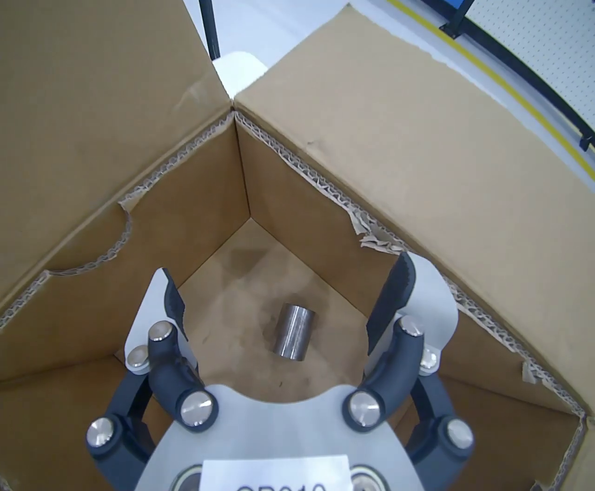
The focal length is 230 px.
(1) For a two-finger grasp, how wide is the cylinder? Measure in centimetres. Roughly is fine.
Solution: Roughly 3 cm
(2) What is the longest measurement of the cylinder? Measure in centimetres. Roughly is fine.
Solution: Roughly 5 cm
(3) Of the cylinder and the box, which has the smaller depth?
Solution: The box
